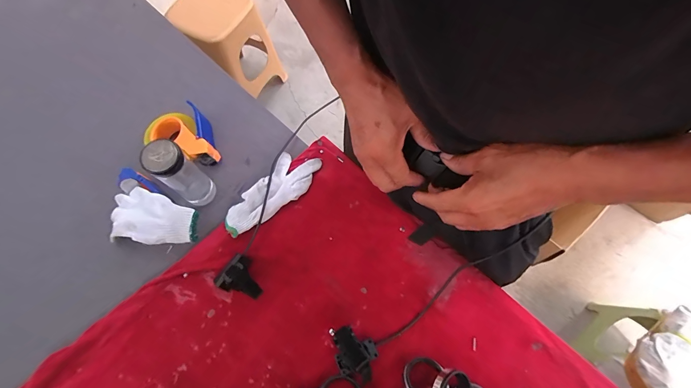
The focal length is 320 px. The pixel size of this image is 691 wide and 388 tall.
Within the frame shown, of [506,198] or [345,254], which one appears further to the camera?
[345,254]

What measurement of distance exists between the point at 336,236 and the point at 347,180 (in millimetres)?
123

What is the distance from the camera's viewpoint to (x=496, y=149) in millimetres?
315

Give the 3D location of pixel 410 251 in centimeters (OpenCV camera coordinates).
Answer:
(12.6, 11.2, 61.5)

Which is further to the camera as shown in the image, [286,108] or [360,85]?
[286,108]

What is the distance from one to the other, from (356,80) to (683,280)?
175.6 centimetres

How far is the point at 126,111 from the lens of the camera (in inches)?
49.60

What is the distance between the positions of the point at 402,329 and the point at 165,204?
1.672 ft

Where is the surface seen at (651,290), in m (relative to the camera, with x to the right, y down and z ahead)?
(1.257, 0.398, 1.302)

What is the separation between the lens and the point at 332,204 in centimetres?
65.9

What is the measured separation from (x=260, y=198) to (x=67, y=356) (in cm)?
42.5

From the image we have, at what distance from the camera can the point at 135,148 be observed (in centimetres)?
140.6

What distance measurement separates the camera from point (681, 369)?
780 mm

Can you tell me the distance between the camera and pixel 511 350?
0.552 metres

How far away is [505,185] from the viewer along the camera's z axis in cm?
29.5

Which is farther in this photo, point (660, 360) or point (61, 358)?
point (660, 360)

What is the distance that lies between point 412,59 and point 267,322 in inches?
19.90

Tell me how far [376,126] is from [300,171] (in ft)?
1.140

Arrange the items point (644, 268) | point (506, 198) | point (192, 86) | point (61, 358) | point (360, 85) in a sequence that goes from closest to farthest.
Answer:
point (506, 198)
point (360, 85)
point (61, 358)
point (192, 86)
point (644, 268)

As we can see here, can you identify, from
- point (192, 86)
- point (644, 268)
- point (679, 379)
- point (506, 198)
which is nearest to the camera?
point (506, 198)

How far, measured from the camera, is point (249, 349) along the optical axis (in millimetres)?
561

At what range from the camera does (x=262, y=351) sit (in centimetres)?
56.0

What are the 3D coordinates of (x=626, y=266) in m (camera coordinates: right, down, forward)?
(1.195, 0.308, 1.350)
